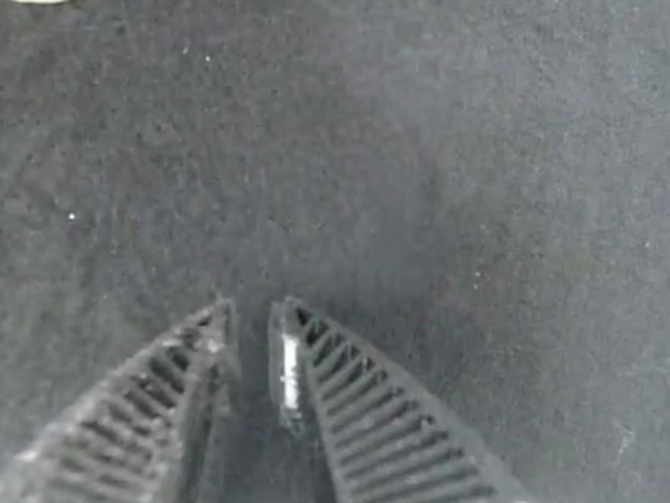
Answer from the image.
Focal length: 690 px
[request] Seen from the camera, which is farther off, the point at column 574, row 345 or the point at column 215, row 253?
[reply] the point at column 574, row 345
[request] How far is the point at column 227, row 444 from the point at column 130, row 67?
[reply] ~0.084 meters
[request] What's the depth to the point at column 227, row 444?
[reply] ~0.145 meters
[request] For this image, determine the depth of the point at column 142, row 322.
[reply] ~0.144 meters
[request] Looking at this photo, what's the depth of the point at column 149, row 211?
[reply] ~0.147 meters
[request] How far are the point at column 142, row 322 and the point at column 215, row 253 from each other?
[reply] ~0.022 meters
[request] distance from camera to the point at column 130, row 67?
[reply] ~0.149 meters
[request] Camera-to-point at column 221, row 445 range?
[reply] ~0.144 meters
